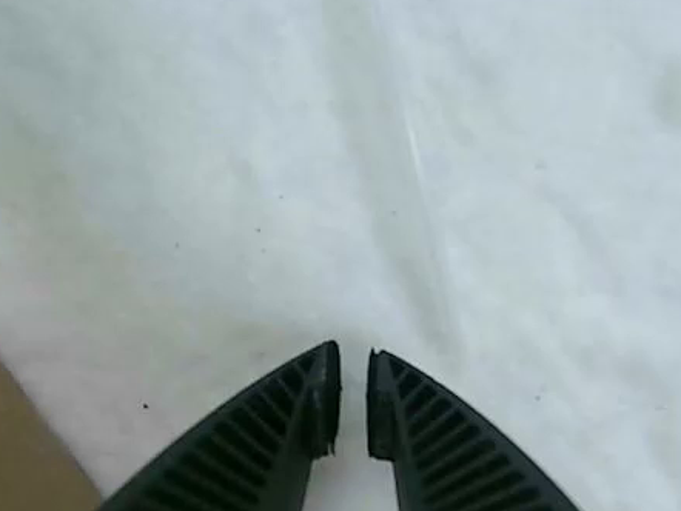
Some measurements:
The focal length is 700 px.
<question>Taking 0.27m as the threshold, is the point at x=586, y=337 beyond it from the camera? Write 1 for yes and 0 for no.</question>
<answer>0</answer>
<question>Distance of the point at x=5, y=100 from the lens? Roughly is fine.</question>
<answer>Looks like 0.14m.</answer>
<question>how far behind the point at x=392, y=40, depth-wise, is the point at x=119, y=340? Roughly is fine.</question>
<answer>0.02m more distance.</answer>
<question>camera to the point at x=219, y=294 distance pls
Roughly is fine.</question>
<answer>It's roughly 0.14m from the lens.</answer>
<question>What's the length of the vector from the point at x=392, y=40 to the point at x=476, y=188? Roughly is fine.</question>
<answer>0.03m or so.</answer>
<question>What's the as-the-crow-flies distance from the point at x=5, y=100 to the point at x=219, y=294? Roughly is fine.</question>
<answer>Best guess: 0.06m.</answer>
